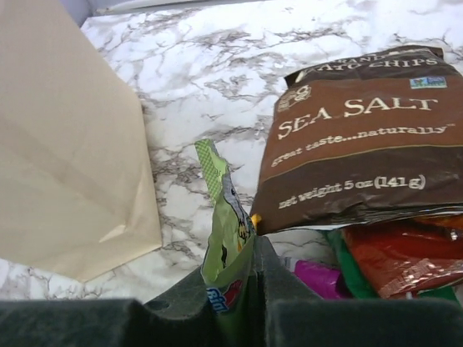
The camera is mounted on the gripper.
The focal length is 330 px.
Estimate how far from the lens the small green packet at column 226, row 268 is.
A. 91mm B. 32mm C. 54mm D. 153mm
A.
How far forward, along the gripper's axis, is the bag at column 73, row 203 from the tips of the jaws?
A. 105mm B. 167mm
A.
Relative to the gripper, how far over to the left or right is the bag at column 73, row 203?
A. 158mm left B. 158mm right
A.
